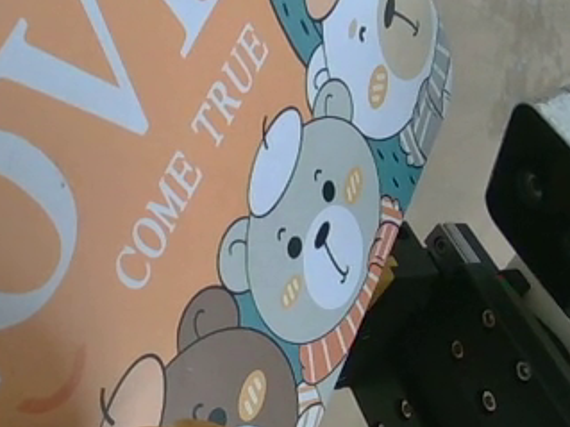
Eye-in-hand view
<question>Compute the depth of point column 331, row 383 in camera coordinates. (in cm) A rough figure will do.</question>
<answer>15 cm</answer>
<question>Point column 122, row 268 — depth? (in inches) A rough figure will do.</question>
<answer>4 in</answer>
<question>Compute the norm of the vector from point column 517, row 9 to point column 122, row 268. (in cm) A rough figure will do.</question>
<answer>38 cm</answer>
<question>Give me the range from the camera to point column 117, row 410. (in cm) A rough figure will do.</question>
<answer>10 cm</answer>
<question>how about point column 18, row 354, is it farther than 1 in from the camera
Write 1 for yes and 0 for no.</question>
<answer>1</answer>
